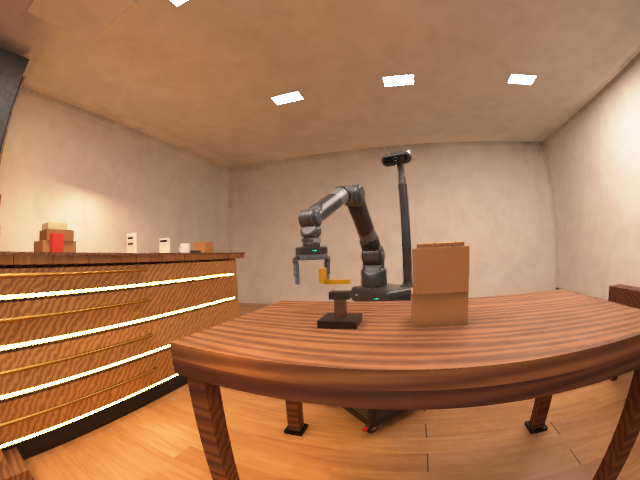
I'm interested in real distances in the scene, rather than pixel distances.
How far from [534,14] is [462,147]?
335.0 cm

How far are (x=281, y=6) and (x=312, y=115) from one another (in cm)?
207.9

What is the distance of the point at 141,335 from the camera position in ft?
4.974

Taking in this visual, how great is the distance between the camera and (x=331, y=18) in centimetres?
185.2

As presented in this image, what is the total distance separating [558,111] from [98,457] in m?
6.075

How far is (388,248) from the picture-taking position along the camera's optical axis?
194.64 inches

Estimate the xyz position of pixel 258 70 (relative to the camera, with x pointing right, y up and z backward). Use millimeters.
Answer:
(-664, 1831, -2573)

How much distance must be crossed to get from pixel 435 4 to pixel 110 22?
2.739m

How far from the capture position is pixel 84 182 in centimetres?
263.5

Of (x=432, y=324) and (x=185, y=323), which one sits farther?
(x=185, y=323)

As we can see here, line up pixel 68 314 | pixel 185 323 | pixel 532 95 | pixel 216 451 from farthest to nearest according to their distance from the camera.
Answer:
pixel 532 95 > pixel 185 323 > pixel 68 314 > pixel 216 451

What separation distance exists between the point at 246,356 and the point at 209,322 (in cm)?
185.3

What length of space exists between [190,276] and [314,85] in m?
2.508

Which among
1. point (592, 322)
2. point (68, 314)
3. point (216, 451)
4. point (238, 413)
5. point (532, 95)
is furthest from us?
point (532, 95)

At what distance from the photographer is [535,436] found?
879 millimetres

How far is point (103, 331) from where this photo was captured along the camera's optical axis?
4.111 ft

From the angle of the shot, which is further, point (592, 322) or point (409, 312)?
point (409, 312)

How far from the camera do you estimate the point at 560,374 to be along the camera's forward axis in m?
0.398

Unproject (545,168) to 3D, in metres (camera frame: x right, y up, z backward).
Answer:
(4.393, 1.393, -4.047)

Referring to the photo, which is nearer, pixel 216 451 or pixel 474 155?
pixel 216 451

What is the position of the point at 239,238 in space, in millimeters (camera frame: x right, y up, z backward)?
(-1742, 32, -5852)

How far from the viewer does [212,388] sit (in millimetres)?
712

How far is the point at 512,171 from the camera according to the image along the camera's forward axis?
4273 millimetres
